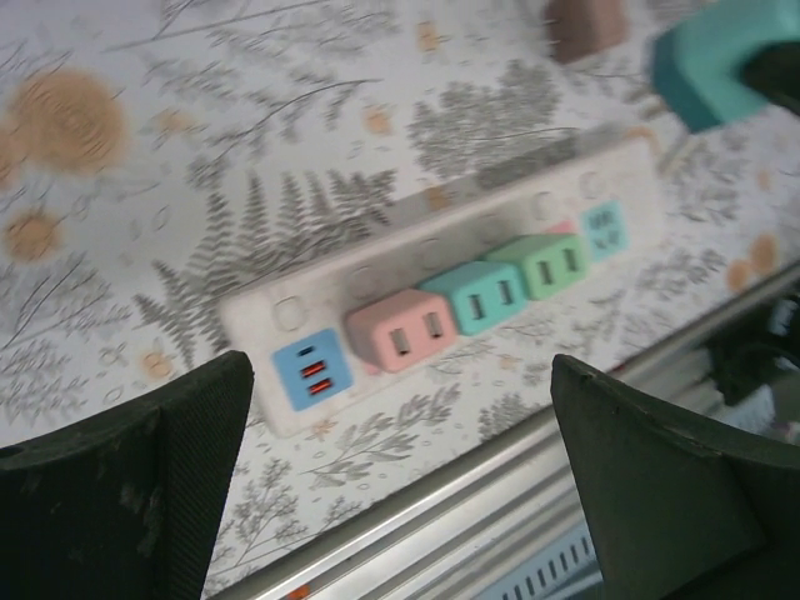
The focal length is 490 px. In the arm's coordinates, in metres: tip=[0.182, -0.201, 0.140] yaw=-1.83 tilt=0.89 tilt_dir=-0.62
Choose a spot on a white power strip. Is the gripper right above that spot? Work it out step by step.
White power strip: at (270, 315)
Where the gripper would land: (314, 327)
Gap right in the picture ≈ -0.022 m
Gap up in the picture ≈ 0.006 m
Picture right, in the arm's axes = (cos(yaw), sin(yaw)) = (cos(-1.83), sin(-1.83)) = (-0.256, -0.967)
Picture up, in the arm's axes = (-sin(yaw), cos(yaw)) = (0.967, -0.256)
Move = gap right * picture right + gap up * picture up = -0.022 * (-0.256, -0.967) + 0.006 * (0.967, -0.256) = (0.011, 0.020) m
New position = tip + move = (0.182, -0.201) + (0.011, 0.020) = (0.193, -0.181) m
Length of the move = sqrt(0.011^2 + 0.020^2) = 0.023 m
Lined up (within 0.02 m)? 0.023 >= 0.02, so no
